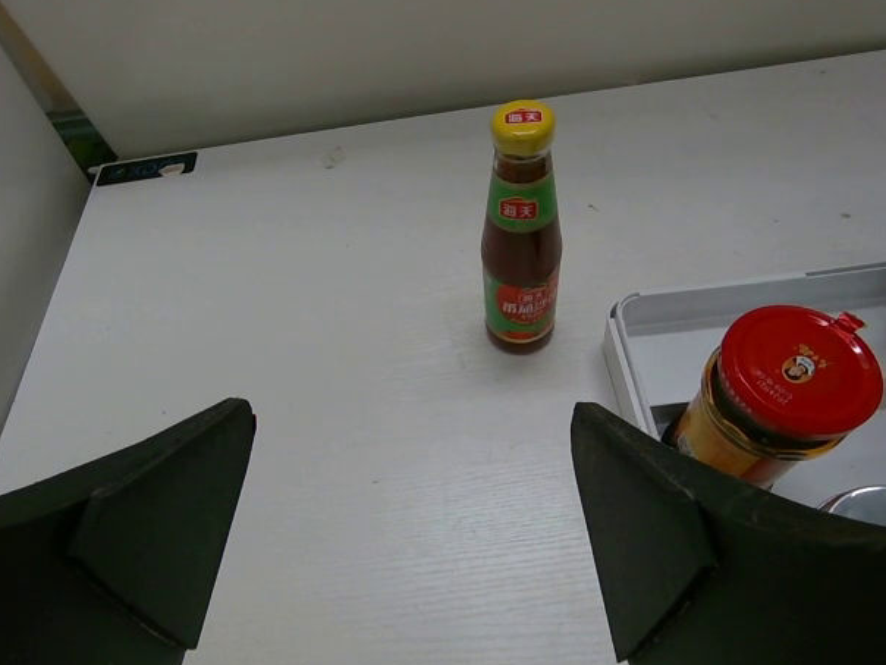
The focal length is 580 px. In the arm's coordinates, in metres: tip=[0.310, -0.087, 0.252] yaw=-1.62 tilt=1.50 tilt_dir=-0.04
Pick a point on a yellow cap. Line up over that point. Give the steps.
Yellow cap: pixel (522, 124)
Going straight down, the gripper lands at: (455, 607)
Offset right in the image ≈ 0.049 m
Offset up in the image ≈ 0.191 m
Image right, in the arm's axes = (cos(yaw), sin(yaw)) = (cos(-1.62), sin(-1.62)) = (-0.049, -0.999)
Image up, in the arm's axes = (-sin(yaw), cos(yaw)) = (0.999, -0.049)
Move = offset right × image right + offset up × image up = 0.049 × (-0.049, -0.999) + 0.191 × (0.999, -0.049) = (0.188, -0.058) m
Goal = tip + move = (0.310, -0.087) + (0.188, -0.058) = (0.498, -0.145) m
Length of the move = √(0.188² + (-0.058)²) = 0.197 m
Lined up before the move (within 0.02 m)? 0.197 ≥ 0.02, so no
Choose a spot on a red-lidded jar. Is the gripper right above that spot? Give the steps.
Red-lidded jar: pixel (789, 380)
Going straight down, the gripper lands at: (455, 607)
Offset right in the image ≈ 0.154 m
Offset up in the image ≈ 0.060 m
Image right, in the arm's axes = (cos(yaw), sin(yaw)) = (cos(-1.62), sin(-1.62)) = (-0.049, -0.999)
Image up, in the arm's axes = (-sin(yaw), cos(yaw)) = (0.999, -0.049)
Move = offset right × image right + offset up × image up = 0.154 × (-0.049, -0.999) + 0.060 × (0.999, -0.049) = (0.052, -0.157) m
Goal = tip + move = (0.310, -0.087) + (0.052, -0.157) = (0.362, -0.244) m
Length of the move = √(0.052² + (-0.157)²) = 0.165 m
Lined up (within 0.02 m)? 0.165 ≥ 0.02, so no
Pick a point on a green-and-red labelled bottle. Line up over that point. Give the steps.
Green-and-red labelled bottle: pixel (522, 229)
Going straight down, the gripper lands at: (455, 607)
Offset right in the image ≈ 0.050 m
Offset up in the image ≈ 0.179 m
Image right, in the arm's axes = (cos(yaw), sin(yaw)) = (cos(-1.62), sin(-1.62)) = (-0.049, -0.999)
Image up, in the arm's axes = (-sin(yaw), cos(yaw)) = (0.999, -0.049)
Move = offset right × image right + offset up × image up = 0.050 × (-0.049, -0.999) + 0.179 × (0.999, -0.049) = (0.176, -0.059) m
Goal = tip + move = (0.310, -0.087) + (0.176, -0.059) = (0.486, -0.146) m
Length of the move = √(0.176² + (-0.059)²) = 0.186 m
Lined up before the move (within 0.02 m)? 0.186 ≥ 0.02, so no
